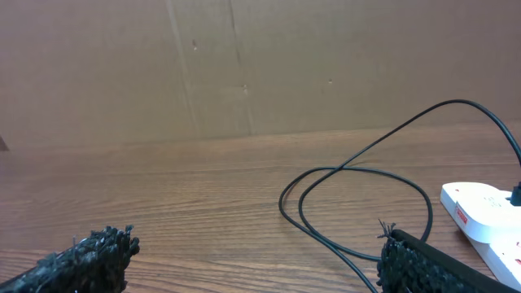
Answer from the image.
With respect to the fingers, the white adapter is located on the right.
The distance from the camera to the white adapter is 258 millimeters.
